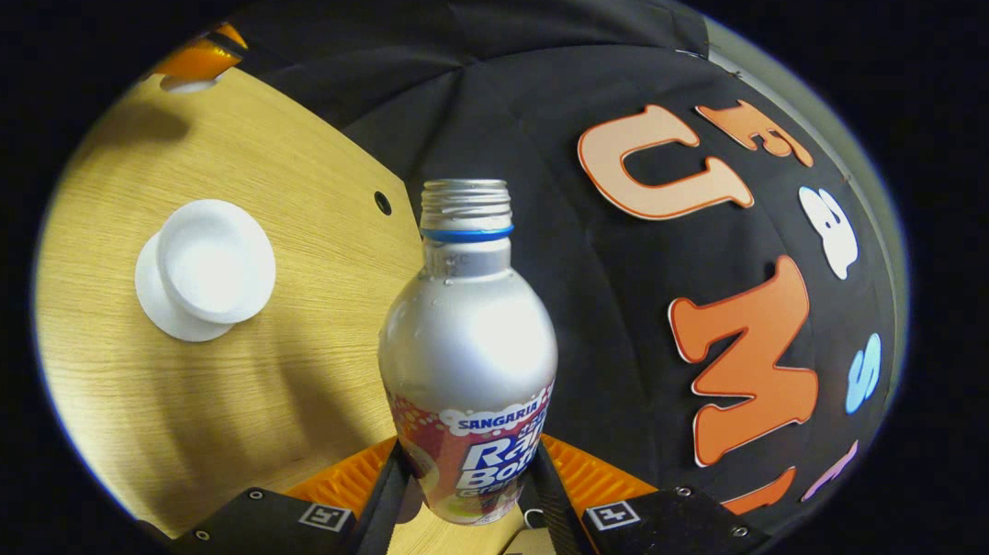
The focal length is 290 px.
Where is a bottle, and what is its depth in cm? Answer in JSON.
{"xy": [466, 338], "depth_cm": 7.5}
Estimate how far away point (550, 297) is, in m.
0.47
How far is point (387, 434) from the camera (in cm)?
29.6
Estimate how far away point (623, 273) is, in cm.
41.6
